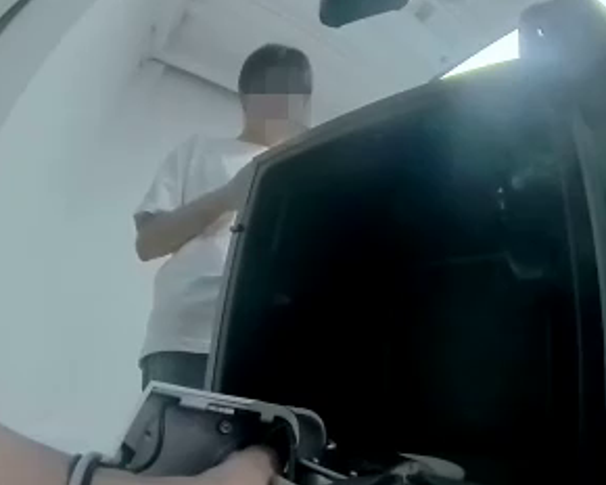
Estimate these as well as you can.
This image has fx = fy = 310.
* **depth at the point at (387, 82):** 7 ft
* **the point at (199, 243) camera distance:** 2 ft
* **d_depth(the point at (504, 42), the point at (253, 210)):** 3 ft
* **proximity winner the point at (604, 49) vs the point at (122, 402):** the point at (604, 49)
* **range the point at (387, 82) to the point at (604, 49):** 8 ft
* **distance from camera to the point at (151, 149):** 7 ft
